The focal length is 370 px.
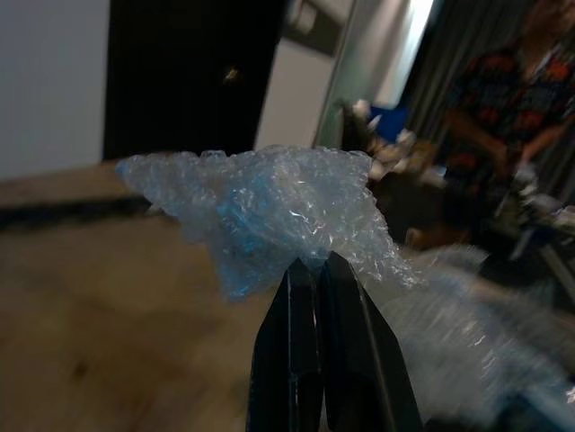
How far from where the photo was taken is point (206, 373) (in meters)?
0.30

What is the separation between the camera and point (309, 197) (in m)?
0.12

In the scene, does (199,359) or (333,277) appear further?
(199,359)

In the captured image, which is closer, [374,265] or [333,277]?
[333,277]

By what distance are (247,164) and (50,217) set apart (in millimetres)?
414

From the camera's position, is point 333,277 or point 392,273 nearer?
point 333,277

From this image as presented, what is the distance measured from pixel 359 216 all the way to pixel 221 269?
0.172 ft

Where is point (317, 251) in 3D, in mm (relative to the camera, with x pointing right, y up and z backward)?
(9, -12, -109)

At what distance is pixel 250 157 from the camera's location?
136 millimetres

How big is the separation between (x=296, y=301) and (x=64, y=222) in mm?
460

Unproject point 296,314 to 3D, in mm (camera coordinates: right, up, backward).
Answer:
(2, -22, -77)

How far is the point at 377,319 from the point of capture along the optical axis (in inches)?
3.11

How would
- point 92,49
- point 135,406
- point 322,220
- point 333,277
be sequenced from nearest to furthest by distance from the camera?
1. point 333,277
2. point 322,220
3. point 135,406
4. point 92,49

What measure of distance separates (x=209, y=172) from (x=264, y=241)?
36 millimetres

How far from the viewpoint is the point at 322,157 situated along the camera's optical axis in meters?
0.14

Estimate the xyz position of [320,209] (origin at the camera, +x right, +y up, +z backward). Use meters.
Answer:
(0.011, 0.001, -0.121)

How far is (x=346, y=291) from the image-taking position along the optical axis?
83mm

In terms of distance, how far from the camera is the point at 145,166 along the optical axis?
14.0cm

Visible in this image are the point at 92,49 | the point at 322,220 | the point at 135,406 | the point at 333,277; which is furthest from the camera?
the point at 92,49

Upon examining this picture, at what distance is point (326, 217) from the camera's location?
0.12 metres

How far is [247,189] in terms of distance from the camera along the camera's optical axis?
0.12 meters

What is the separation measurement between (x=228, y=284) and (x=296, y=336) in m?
0.06

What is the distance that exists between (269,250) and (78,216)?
43.7 centimetres
